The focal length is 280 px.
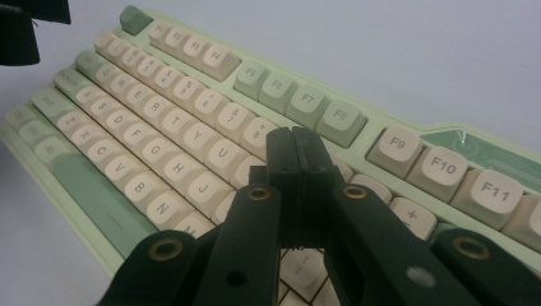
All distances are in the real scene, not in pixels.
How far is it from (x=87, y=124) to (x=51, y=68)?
0.14 meters

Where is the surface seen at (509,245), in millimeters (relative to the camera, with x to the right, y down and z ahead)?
(86, 33, 99)

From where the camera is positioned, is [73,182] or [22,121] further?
[22,121]

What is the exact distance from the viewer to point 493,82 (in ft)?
0.56

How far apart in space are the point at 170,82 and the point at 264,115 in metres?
0.06

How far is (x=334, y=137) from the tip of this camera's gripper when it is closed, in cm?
3.2

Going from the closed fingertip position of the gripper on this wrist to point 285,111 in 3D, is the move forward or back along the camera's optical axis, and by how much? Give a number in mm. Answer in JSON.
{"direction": "forward", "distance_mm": 33}

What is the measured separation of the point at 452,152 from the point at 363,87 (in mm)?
88

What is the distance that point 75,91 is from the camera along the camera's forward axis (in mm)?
182

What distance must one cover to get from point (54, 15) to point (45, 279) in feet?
0.52

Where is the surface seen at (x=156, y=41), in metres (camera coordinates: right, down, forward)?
(-0.078, -0.076, 0.189)

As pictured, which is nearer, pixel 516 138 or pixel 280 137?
pixel 280 137

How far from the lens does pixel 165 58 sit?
0.19 m

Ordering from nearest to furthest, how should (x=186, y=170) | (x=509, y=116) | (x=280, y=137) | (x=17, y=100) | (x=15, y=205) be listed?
(x=280, y=137)
(x=186, y=170)
(x=509, y=116)
(x=15, y=205)
(x=17, y=100)

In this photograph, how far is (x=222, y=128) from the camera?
14.4 centimetres

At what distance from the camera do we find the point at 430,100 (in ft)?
0.57

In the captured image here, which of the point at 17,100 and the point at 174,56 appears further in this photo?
the point at 17,100

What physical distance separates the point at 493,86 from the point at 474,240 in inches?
6.27

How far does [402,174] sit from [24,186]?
0.23 metres

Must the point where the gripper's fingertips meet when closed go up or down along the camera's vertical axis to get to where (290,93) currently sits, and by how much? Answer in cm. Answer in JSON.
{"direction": "up", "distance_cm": 3.7}

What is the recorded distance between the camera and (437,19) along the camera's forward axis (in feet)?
0.68

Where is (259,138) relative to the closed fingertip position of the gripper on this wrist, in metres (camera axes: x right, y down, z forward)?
(-0.014, -0.014, 0.023)

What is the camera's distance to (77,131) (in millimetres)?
163

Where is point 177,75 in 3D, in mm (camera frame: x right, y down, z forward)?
(-55, -46, 167)

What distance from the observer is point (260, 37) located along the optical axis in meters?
0.23

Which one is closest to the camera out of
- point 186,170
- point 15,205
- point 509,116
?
point 186,170

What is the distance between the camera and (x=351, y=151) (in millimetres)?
130
